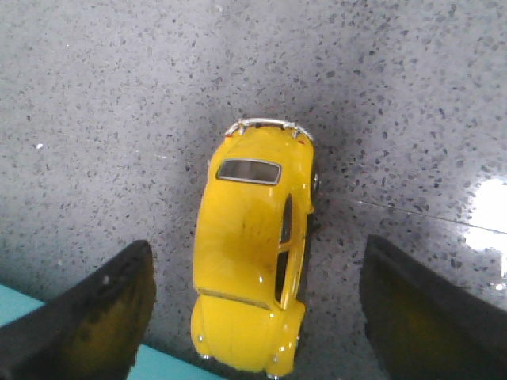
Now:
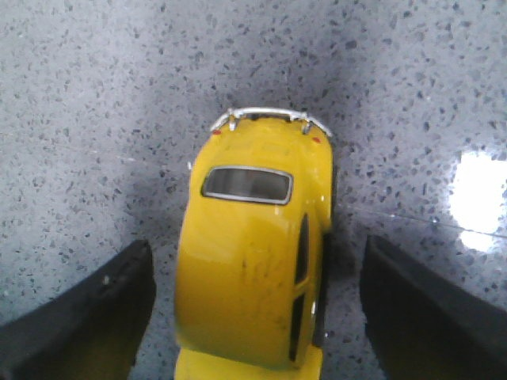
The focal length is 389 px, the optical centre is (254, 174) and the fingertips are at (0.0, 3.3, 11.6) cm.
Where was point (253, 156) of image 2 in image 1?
[254, 152]
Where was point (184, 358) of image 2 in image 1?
[200, 301]
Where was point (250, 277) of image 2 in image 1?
[247, 234]
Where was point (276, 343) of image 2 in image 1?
[265, 283]
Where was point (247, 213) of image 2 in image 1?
[247, 190]
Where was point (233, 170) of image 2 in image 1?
[239, 161]
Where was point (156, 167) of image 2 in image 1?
[183, 163]
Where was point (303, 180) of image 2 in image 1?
[289, 170]
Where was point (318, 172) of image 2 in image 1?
[302, 165]
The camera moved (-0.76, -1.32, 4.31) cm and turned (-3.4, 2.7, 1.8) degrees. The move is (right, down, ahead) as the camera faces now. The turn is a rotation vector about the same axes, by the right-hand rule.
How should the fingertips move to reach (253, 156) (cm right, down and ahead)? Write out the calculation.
In image 1: (254, 152)
Lens distortion: small
Corrected for the turn = (254, 152) rotated by (3.4, -2.7, -1.8) degrees = (235, 129)
Disparity in y = 129 - 156 = -27 px
Pixels from centre = 129 - 174 = -45 px
Depth = (focal length * move down - pixels from centre * move ahead) / disparity = (389 * (-1.32) - (-45) * 4.31) / (-27) = (-513.48 - (-193.95)) / (-27) = -319.53 / (-27) = 11.8 cm
Right of the camera = (x - centre x) * depth / focal length = (253 - 254) * 11.8 / 389 = 0.0 cm
Down from the camera = (y - centre y) * depth / focal length = (156 - 174) * 11.8 / 389 = -0.5 cm
From the fingertips = (right, down, depth) - fingertips = (0.0, -0.5, 11.8) - (0.0, 3.3, 11.6) = (0.0, -3.8, 0.2) cm
Would closing now pinch that exact spot? no
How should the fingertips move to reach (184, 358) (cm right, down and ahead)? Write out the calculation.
In image 1: (200, 301)
Lens distortion: small
Corrected for the turn = (200, 301) rotated by (3.4, -2.7, -1.8) degrees = (186, 279)
Disparity in y = 279 - 358 = -79 px
Pixels from centre = 279 - 174 = 105 px
Depth = (focal length * move down - pixels from centre * move ahead) / disparity = (389 * (-1.32) - 105 * 4.31) / (-79) = (-513.48 - 452.55) / (-79) = -966.03 / (-79) = 12.2 cm
Right of the camera = (x - centre x) * depth / focal length = (184 - 254) * 12.2 / 389 = -2.2 cm
Down from the camera = (y - centre y) * depth / focal length = (358 - 174) * 12.2 / 389 = 5.8 cm
From the fingertips = (right, down, depth) - fingertips = (-2.2, 5.8, 12.2) - (0.0, 3.3, 11.6) = (-2.2, 2.5, 0.6) cm
Would closing now pinch that exact spot? no
